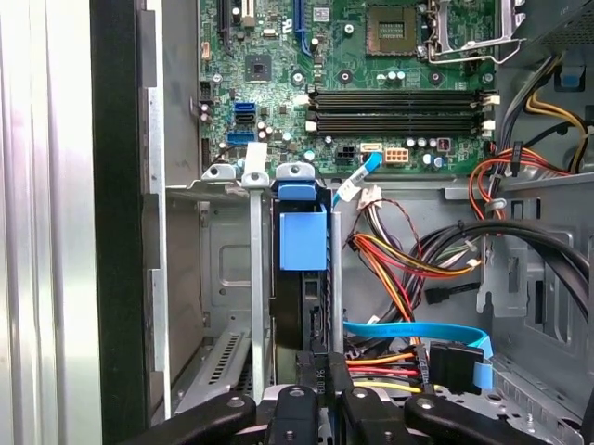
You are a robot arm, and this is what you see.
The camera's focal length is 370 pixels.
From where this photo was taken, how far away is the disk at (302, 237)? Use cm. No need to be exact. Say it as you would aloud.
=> seventeen centimetres
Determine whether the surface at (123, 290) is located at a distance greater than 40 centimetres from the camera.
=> no
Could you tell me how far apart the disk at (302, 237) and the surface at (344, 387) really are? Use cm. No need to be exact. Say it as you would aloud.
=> seven centimetres
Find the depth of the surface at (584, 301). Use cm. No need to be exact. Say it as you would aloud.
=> twenty centimetres
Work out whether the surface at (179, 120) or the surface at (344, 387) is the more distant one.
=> the surface at (179, 120)
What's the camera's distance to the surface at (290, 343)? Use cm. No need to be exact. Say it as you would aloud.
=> seventeen centimetres
